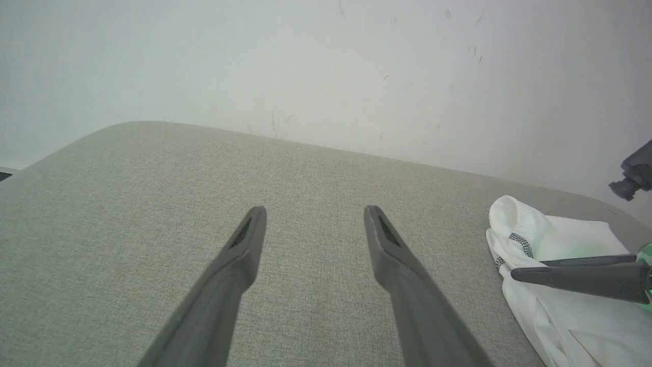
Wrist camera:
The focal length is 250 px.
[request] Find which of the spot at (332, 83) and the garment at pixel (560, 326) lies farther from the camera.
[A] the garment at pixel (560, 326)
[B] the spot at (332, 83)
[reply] [B]
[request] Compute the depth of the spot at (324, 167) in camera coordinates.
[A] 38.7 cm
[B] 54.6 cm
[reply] [A]
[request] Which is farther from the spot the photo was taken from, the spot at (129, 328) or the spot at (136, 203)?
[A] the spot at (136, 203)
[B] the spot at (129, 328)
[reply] [A]
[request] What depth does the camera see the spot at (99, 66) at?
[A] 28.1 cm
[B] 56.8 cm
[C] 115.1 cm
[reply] [B]
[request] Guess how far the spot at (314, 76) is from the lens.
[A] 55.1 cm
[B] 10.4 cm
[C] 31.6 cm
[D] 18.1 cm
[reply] [A]
